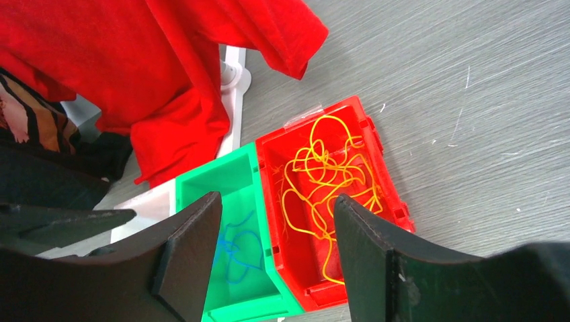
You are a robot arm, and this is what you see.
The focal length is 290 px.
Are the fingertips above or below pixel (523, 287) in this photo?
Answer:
The fingertips appear above pixel (523, 287) in the photo.
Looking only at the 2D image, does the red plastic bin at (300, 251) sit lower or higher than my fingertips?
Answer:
The red plastic bin at (300, 251) is lower in the 2D image.
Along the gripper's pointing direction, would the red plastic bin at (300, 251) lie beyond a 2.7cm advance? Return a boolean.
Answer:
true
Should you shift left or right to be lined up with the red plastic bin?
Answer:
For the red plastic bin, it's right.
